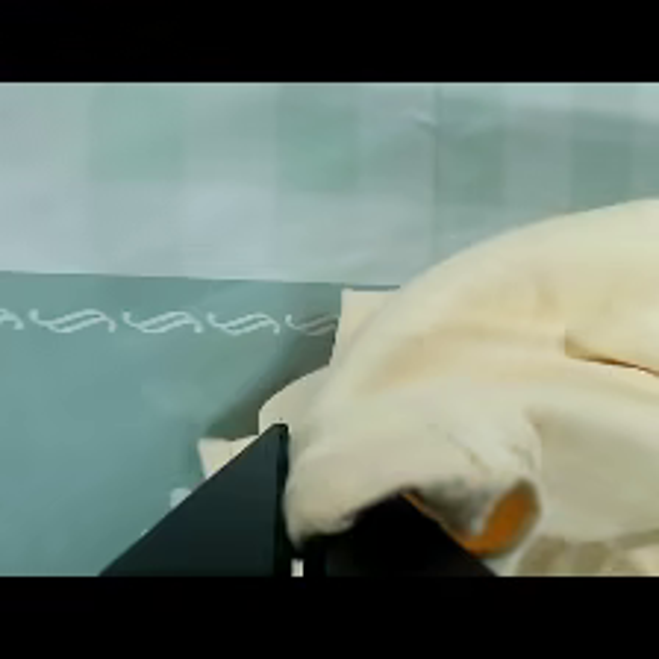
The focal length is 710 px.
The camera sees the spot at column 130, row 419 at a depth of 28.8 cm.
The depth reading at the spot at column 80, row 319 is 28.3 cm.
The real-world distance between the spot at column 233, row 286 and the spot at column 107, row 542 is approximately 11.7 cm.
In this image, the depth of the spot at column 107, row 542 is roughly 28.5 cm.
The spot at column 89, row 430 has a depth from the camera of 28.2 cm.
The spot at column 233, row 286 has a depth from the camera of 30.5 cm.
